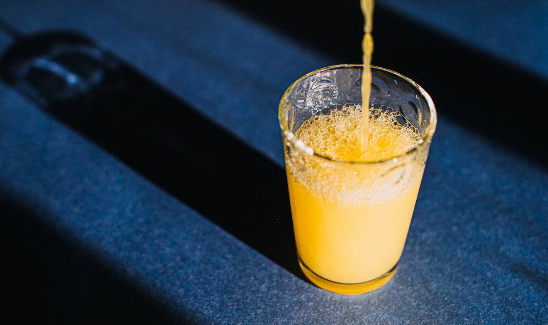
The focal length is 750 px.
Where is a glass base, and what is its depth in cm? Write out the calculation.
Position in the image: (347, 286)
Endpoints: (305, 275), (387, 281)
Apparent span = √((387 - 305)² + (281 - 275)²) = 82 px
Actual span ≈ 4.8 cm
Distance = focal length × actual span / apparent span = 750 × 4.8 / 82 = 43.9 cm
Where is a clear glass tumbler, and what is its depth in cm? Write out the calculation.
Position in the image: (351, 188)
Endpoints: (346, 293), (358, 64)
Apparent span = √((358 - 346)² + (293 - 64)²) = 229 px
Actual span ≈ 12.3 cm
Distance = focal length × actual span / apparent span = 750 × 12.3 / 229 = 40.3 cm
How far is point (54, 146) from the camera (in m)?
0.542
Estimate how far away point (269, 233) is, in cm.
47.4
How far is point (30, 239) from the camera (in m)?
0.478
